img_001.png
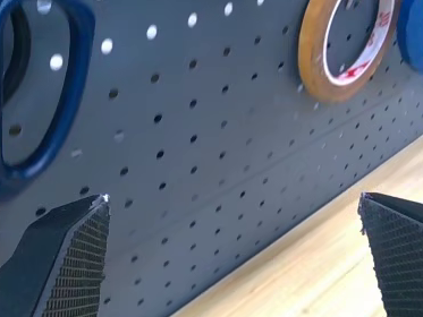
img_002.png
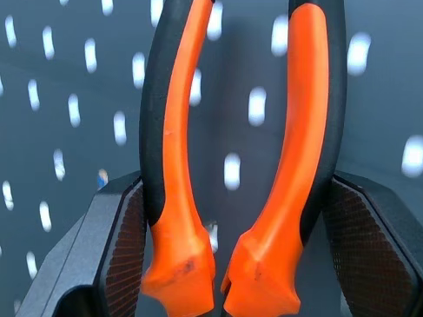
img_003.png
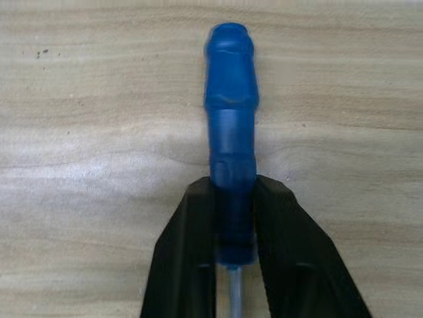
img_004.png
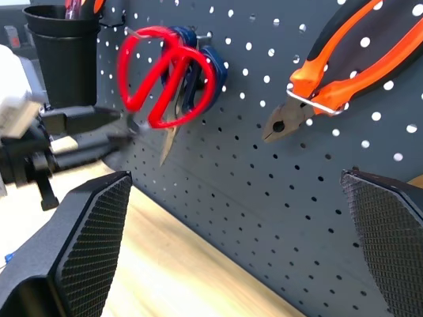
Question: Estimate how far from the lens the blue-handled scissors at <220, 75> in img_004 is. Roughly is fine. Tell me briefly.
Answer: I'd estimate 28 cm.

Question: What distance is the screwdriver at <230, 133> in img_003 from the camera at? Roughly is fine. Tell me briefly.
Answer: It's 9 cm away.

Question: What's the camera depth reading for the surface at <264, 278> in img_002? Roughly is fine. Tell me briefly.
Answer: The depth is 8 cm.

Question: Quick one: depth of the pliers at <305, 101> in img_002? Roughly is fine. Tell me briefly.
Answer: I'd say 8 cm.

